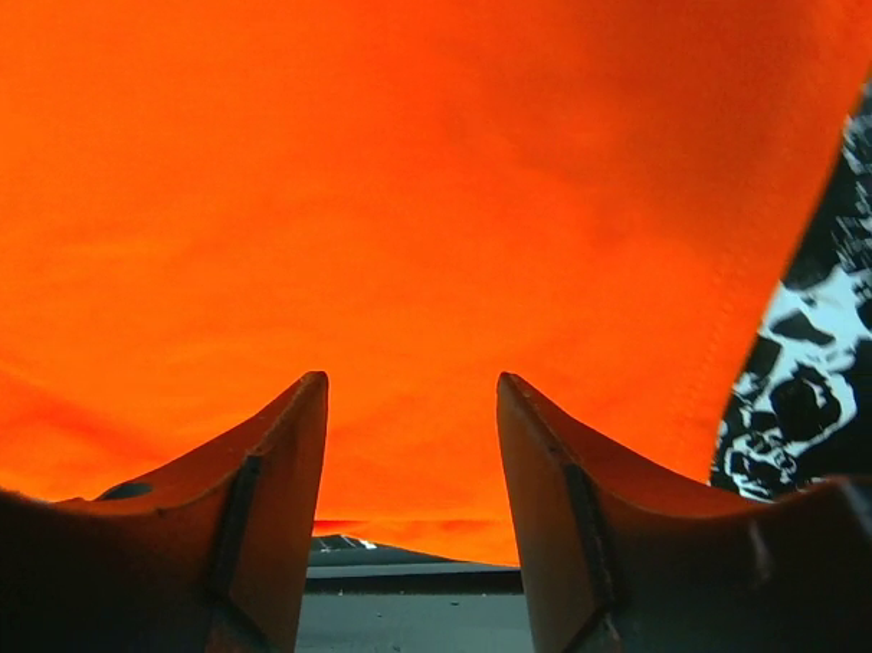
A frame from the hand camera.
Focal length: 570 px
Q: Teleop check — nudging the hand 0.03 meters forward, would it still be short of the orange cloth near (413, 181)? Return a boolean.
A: true
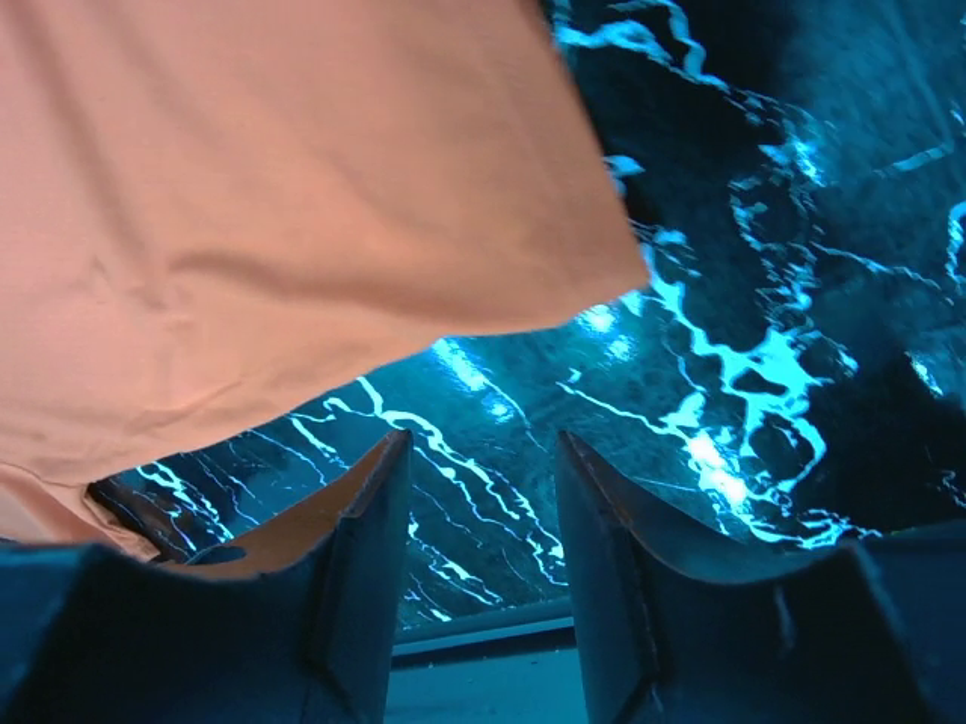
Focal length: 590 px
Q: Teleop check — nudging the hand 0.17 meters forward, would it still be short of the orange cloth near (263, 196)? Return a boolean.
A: false
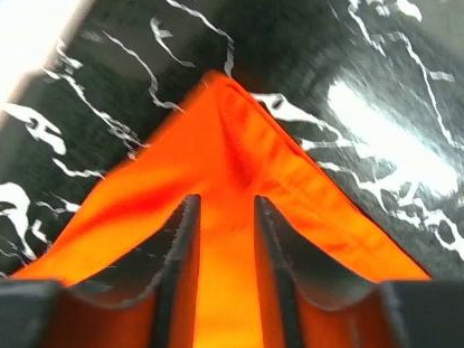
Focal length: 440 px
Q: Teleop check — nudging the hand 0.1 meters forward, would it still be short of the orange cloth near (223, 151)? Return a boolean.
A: false
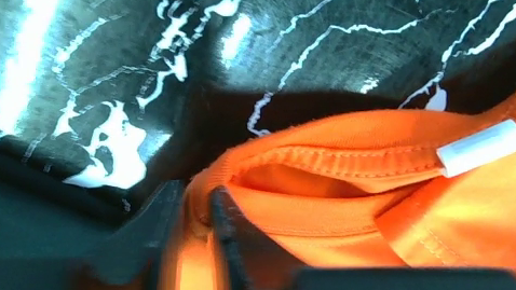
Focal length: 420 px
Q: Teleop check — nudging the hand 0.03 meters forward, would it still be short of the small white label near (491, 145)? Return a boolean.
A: false
